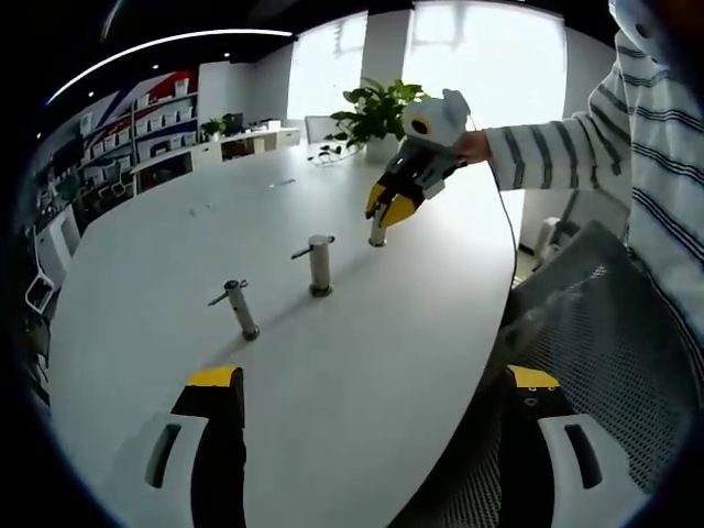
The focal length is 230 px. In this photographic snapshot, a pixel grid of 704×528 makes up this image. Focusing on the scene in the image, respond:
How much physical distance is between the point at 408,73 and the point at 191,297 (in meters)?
2.905

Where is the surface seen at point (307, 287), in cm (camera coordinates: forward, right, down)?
(26.1, -7.0, 2.2)

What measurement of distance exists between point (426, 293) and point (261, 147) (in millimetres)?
3647

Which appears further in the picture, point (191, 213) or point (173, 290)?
point (191, 213)

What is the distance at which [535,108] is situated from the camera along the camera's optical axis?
1354 mm

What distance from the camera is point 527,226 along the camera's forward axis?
194.3 cm

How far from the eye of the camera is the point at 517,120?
1.542m

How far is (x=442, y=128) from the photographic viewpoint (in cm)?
22.6

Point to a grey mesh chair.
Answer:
(572, 319)

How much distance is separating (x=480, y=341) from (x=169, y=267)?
1.401ft

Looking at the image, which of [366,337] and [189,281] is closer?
[366,337]

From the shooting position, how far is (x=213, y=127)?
83.97 inches

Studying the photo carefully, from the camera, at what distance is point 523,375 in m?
0.083

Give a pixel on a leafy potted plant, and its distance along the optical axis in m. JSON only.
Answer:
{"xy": [380, 110], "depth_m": 0.716}

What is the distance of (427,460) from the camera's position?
0.124 metres

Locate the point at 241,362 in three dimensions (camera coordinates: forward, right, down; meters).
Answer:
(0.173, -0.113, 0.084)

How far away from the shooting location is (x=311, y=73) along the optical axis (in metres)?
2.690

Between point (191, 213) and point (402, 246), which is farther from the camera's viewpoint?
point (191, 213)

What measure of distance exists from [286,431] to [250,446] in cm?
3.2
